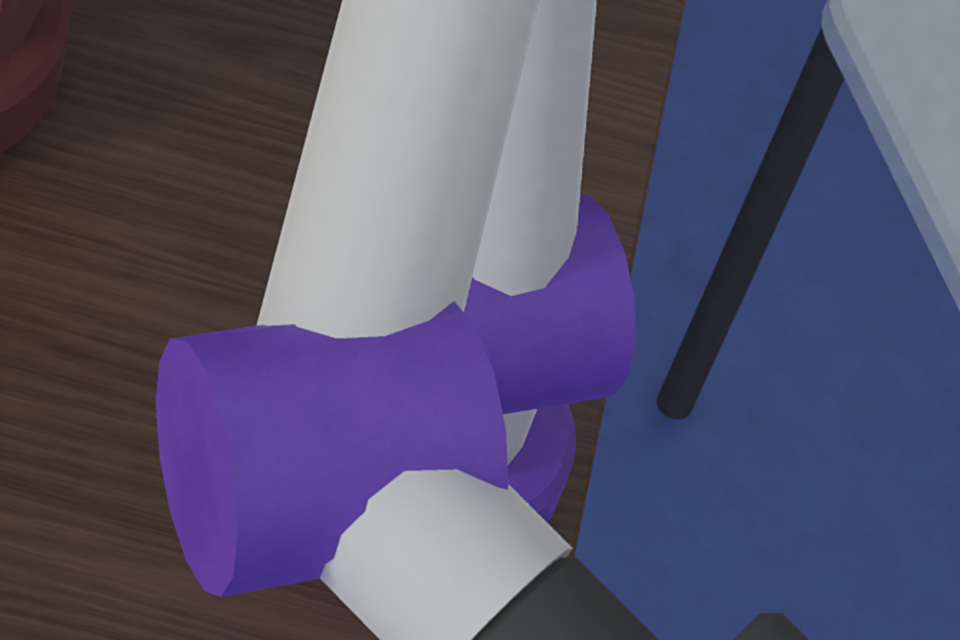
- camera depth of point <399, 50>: 0.93 m.
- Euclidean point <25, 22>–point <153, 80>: 0.09 m.
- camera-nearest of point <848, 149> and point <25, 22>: Point <25, 22>.
